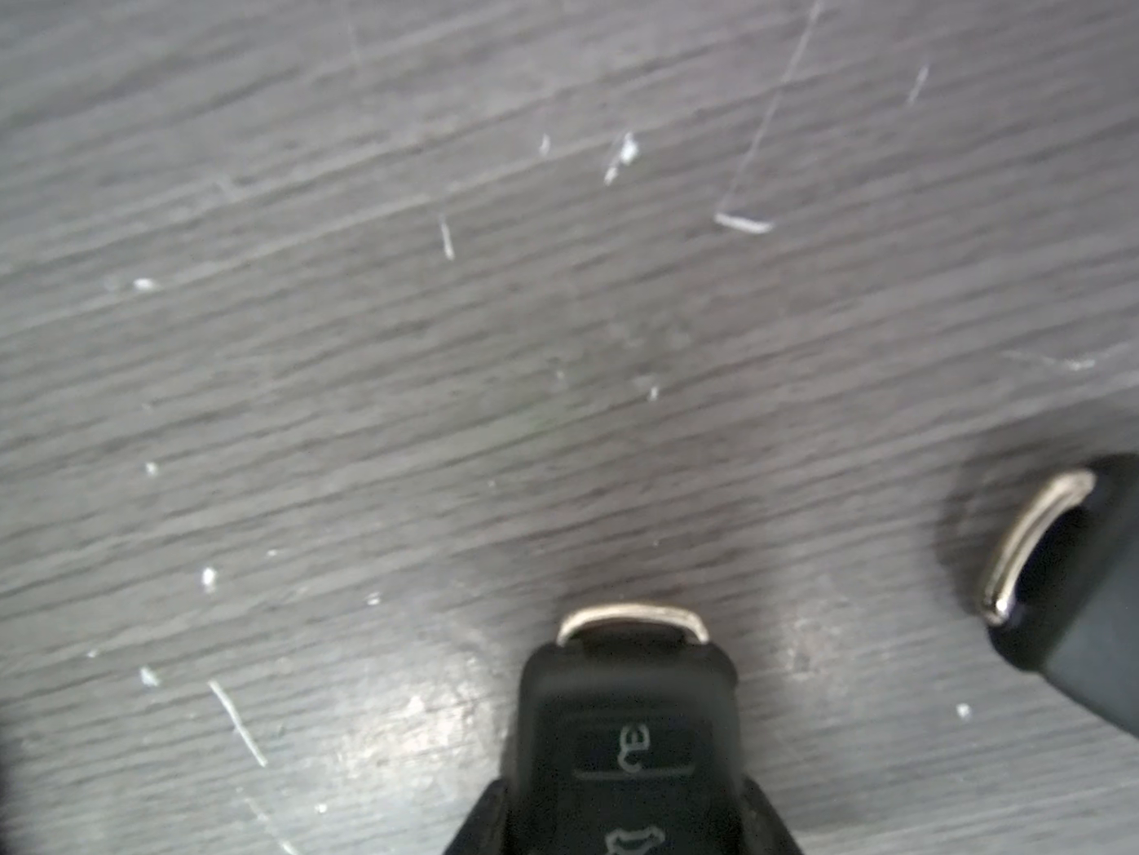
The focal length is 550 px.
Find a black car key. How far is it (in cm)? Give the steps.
Position in the image: (626, 781)
Opposite edges: (512, 790), (740, 790)
Apparent size = 740 - 512 = 228 px
Actual size ≈ 3.2 cm
Depth = focal length * actual size / apparent size = 550 * 3.2 / 228 = 7.7 cm
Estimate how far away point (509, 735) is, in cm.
9.3
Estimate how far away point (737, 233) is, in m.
0.074
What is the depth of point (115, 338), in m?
0.079
